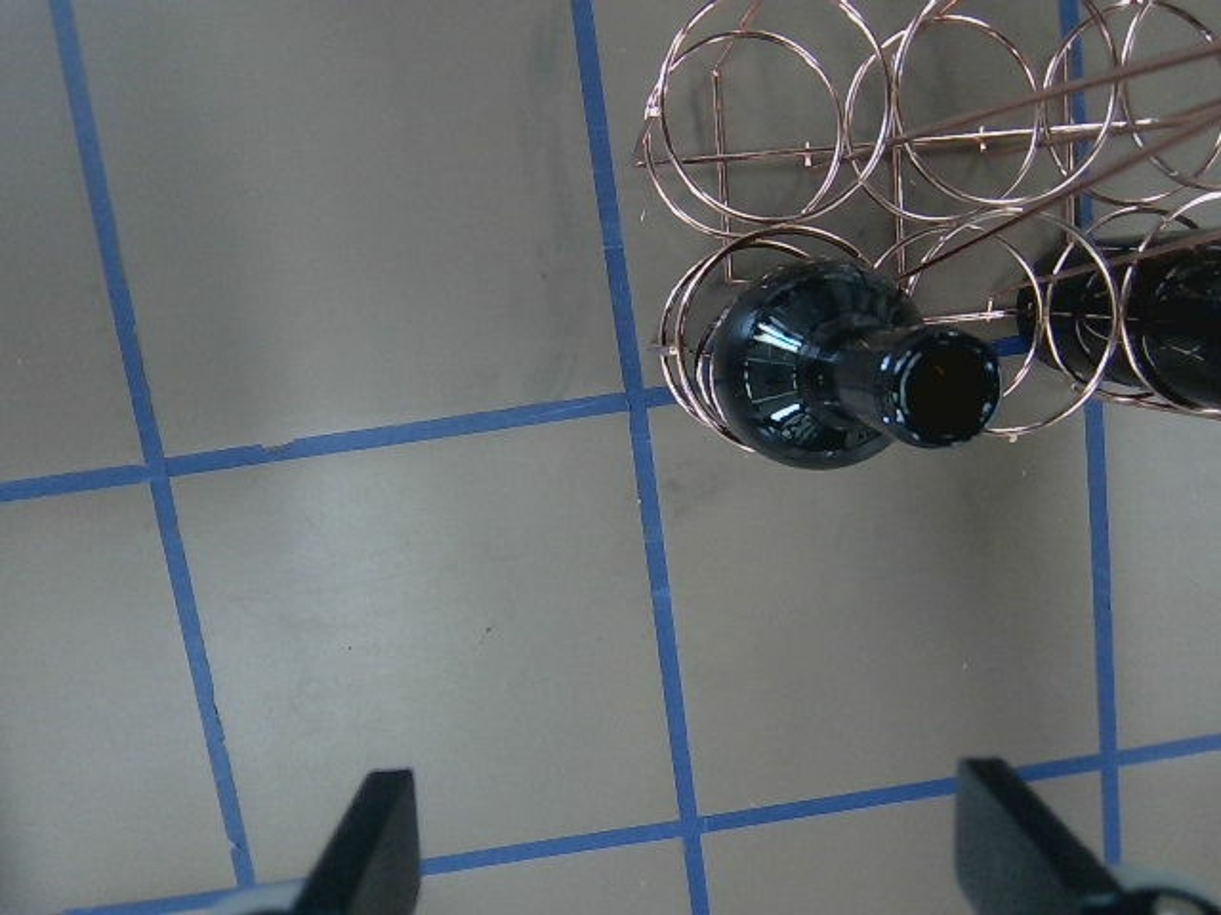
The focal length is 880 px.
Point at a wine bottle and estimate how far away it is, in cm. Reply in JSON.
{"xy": [832, 372], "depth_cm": 24.7}
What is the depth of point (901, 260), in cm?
44.0
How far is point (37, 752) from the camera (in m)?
0.46
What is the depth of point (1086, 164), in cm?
42.0
